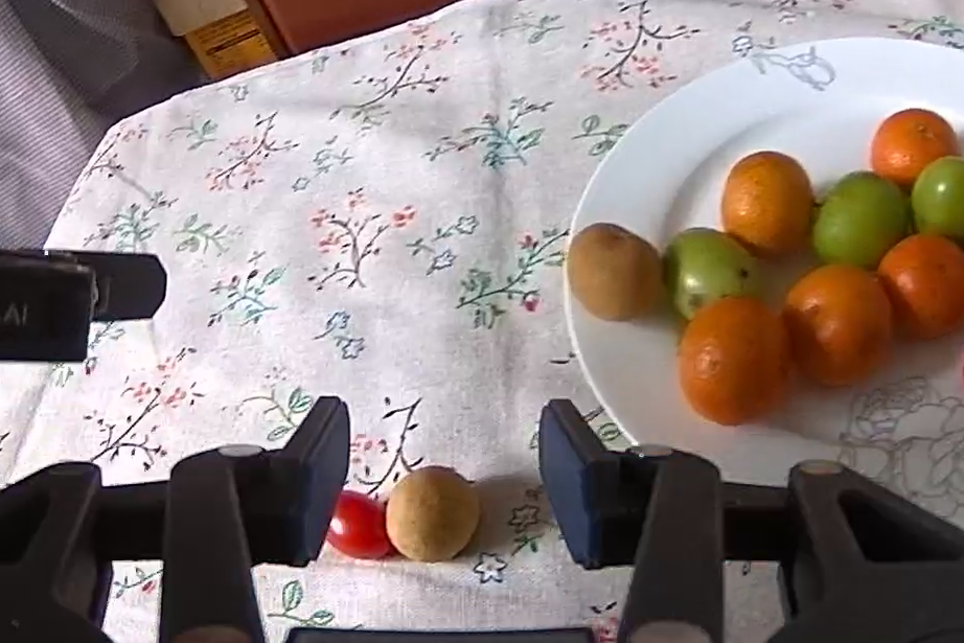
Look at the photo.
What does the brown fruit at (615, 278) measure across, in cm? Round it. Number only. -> 3
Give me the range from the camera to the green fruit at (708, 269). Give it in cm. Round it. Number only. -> 21
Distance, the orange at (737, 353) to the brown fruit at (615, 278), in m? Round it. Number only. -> 0.05
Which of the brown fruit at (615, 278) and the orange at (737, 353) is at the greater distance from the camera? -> brown fruit
